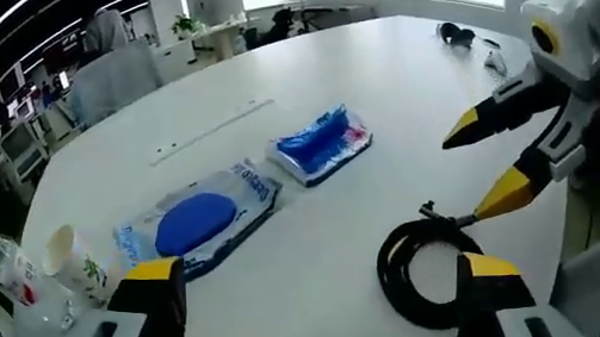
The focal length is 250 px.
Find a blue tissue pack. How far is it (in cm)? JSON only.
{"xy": [314, 153], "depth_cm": 34.1}
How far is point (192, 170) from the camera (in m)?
0.368
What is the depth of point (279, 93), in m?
0.568
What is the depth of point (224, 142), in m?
0.425
